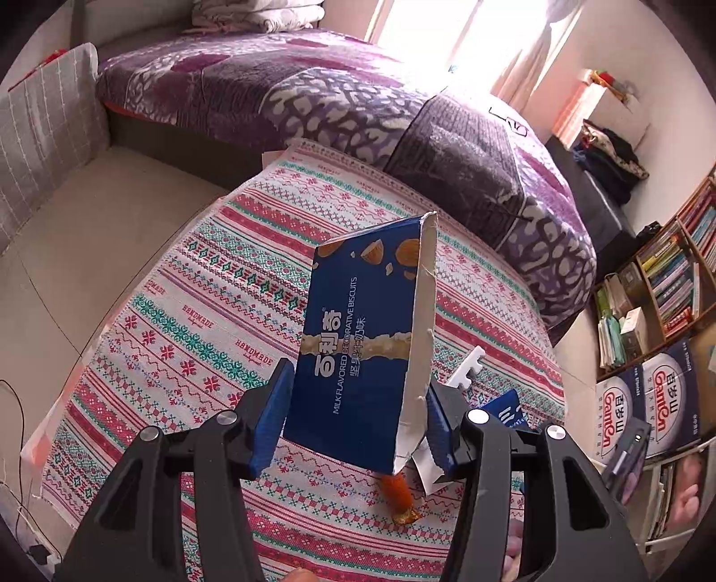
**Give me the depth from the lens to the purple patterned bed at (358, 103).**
Roughly 43.6cm

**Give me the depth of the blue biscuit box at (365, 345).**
Roughly 9.9cm

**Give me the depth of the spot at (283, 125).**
Roughly 45.4cm

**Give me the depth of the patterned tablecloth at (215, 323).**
Roughly 25.2cm

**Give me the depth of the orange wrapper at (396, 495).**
Roughly 20.3cm

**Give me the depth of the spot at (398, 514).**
Roughly 20.0cm

